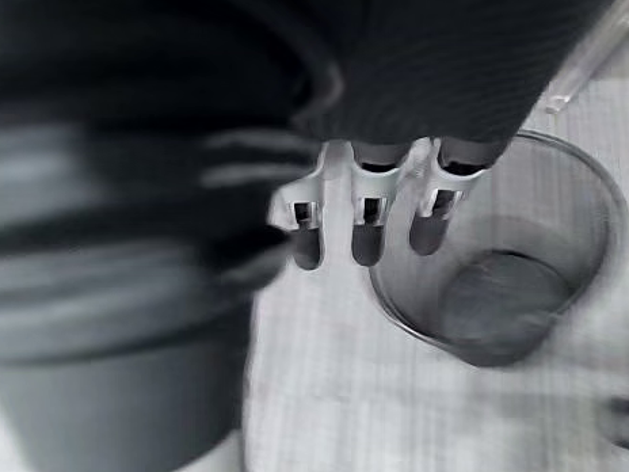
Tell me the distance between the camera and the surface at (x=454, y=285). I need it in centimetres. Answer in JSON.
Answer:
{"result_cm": 57.6}
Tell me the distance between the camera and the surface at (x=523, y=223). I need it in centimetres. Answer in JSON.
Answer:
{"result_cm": 57.2}
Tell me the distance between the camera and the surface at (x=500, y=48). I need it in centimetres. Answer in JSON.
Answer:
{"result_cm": 6.3}
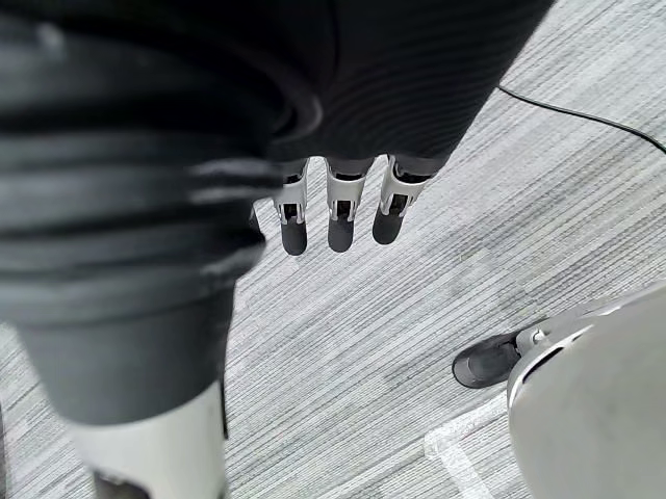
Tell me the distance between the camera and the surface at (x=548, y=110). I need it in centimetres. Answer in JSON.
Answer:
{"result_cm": 50.5}
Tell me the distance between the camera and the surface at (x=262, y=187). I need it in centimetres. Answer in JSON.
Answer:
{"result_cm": 6.3}
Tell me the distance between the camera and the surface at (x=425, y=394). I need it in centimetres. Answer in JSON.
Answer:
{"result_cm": 52.8}
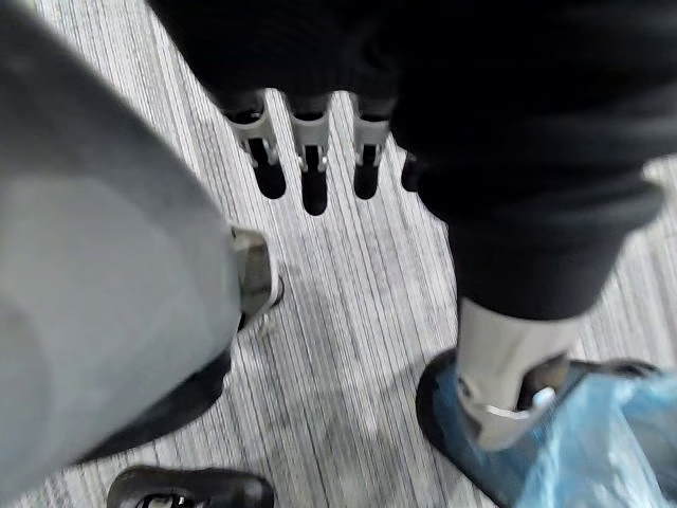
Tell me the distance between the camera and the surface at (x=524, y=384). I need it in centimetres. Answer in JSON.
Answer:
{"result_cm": 6.4}
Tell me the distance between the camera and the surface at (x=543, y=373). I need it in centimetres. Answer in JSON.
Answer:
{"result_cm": 6.2}
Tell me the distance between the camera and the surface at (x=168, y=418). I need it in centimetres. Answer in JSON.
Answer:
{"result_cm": 12.1}
